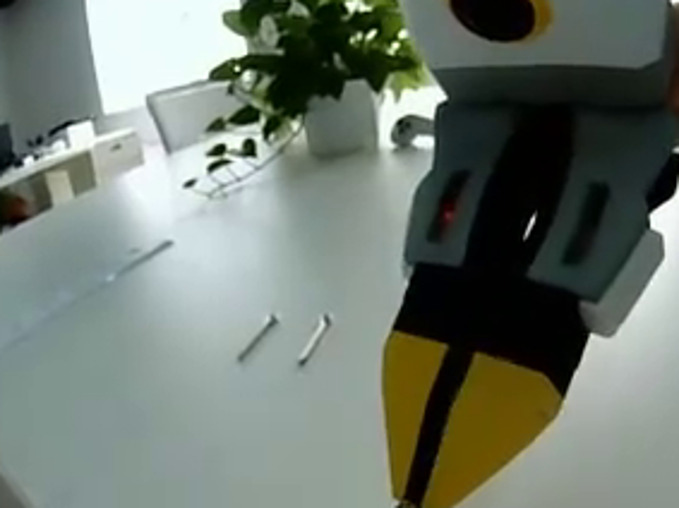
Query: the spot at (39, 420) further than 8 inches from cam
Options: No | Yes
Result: Yes
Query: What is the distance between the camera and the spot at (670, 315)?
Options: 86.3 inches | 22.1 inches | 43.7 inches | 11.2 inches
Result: 11.2 inches
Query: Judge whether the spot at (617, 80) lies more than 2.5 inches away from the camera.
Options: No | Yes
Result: Yes
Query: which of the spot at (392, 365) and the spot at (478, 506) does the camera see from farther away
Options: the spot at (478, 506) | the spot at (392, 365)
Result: the spot at (478, 506)
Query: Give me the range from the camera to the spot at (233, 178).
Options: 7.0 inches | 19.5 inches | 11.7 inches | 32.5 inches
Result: 32.5 inches
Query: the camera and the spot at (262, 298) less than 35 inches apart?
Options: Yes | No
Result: Yes
